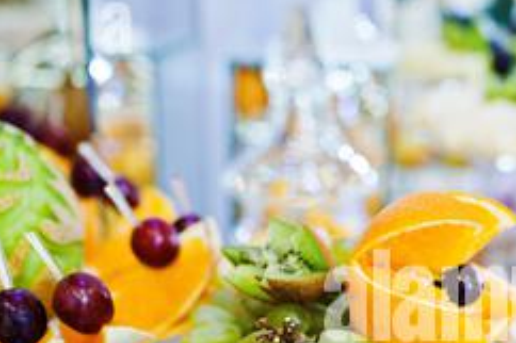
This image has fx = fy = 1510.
- I need the length of the orange slice at (436, 229).
1. 0.138 m
2. 0.081 m
- 2. 0.081 m
